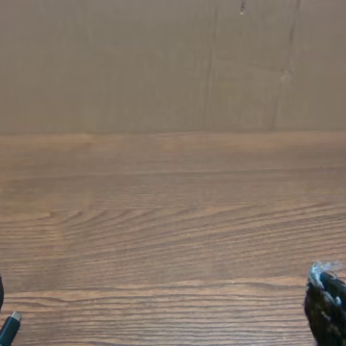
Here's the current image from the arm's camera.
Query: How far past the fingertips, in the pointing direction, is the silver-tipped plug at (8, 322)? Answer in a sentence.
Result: The silver-tipped plug at (8, 322) lies ahead of the gripper tips, along the gripper axis, by 10.6 cm.
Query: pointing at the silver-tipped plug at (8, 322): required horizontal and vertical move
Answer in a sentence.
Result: Relative to where the gripper currently aims, the silver-tipped plug at (8, 322) lies 12.4 cm left and 15.2 cm down.
